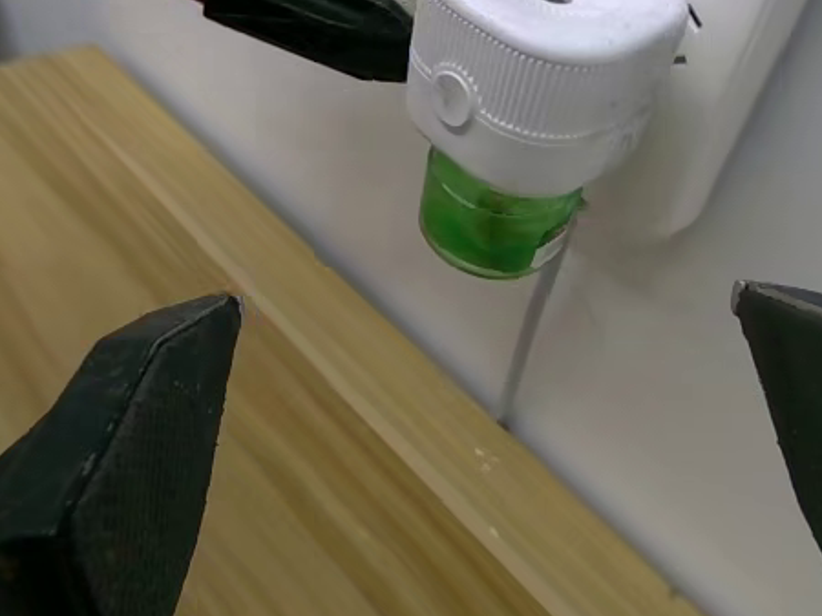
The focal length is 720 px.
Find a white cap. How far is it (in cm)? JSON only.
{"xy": [547, 31], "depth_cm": 14.7}
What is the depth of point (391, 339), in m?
0.426
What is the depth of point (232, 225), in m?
0.477
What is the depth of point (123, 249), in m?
0.446
